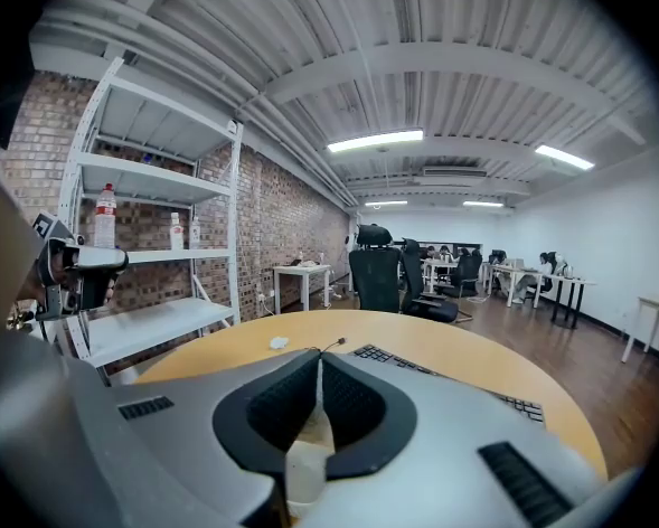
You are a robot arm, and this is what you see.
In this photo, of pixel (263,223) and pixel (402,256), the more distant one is pixel (263,223).
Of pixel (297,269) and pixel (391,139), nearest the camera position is pixel (391,139).
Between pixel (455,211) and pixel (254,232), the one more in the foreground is pixel (254,232).
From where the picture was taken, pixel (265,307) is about 7.4 ft away.
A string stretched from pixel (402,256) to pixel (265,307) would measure 6.2 ft.
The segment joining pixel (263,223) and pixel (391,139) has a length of 6.3 ft.
